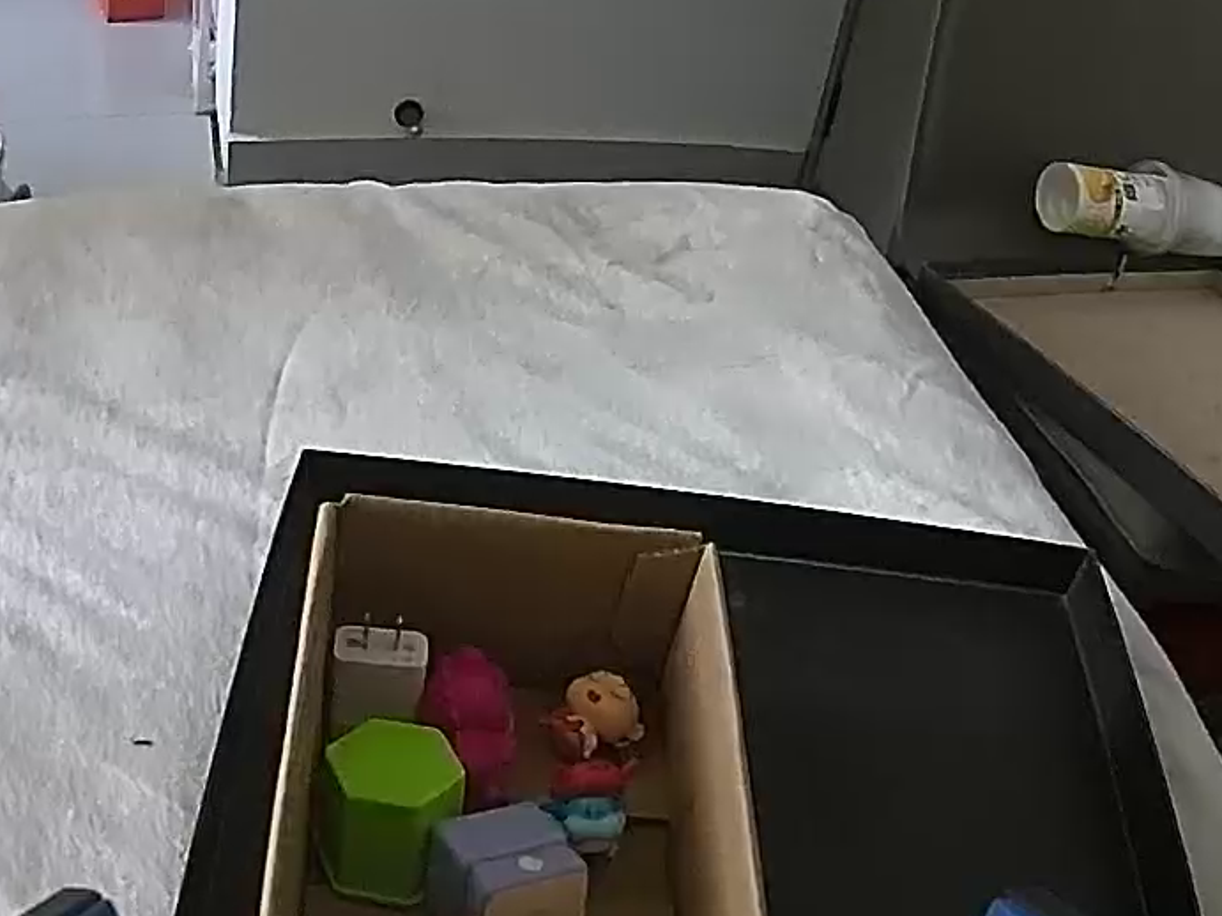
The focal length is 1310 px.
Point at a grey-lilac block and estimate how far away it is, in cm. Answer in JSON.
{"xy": [508, 883], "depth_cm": 43.7}
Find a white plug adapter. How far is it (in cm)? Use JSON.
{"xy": [381, 671], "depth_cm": 50.7}
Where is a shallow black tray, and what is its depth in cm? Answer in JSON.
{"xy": [947, 821], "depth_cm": 56.0}
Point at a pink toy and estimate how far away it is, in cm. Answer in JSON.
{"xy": [473, 706], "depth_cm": 51.3}
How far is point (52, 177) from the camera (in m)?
1.793
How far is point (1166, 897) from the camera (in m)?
0.526
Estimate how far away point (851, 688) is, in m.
0.613
